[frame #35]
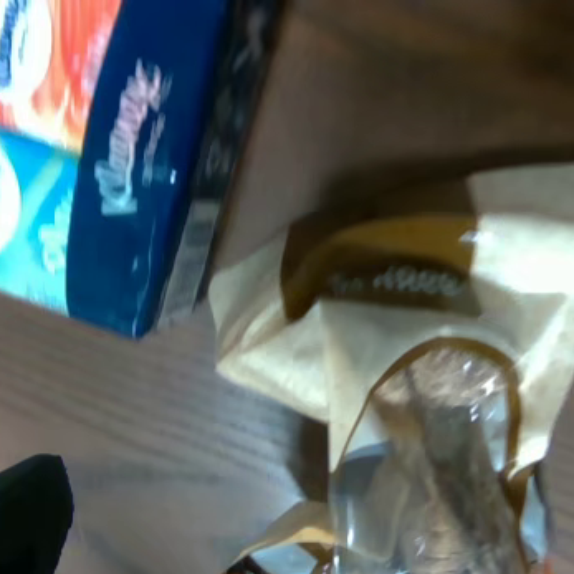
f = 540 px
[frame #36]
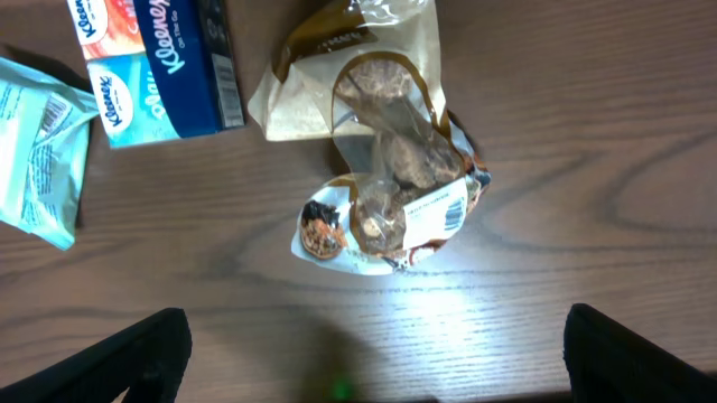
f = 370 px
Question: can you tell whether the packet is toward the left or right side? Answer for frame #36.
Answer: Left.

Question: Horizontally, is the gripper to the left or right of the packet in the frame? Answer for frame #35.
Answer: Left.

